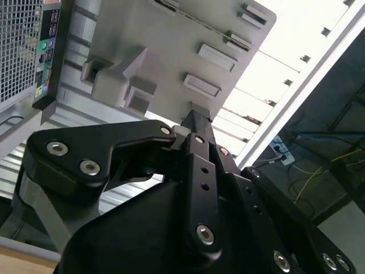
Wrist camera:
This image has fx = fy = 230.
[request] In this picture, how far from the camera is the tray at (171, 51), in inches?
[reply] I'd say 12.6 inches.
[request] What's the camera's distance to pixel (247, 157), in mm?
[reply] Estimated at 426 millimetres.
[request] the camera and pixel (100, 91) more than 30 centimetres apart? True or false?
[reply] false
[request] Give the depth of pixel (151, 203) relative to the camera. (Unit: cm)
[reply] Somewhere near 7.7 centimetres.
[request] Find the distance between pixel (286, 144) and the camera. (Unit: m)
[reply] It's 1.326 metres away.
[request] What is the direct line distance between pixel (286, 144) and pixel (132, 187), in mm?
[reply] That's roughly 1116 millimetres.
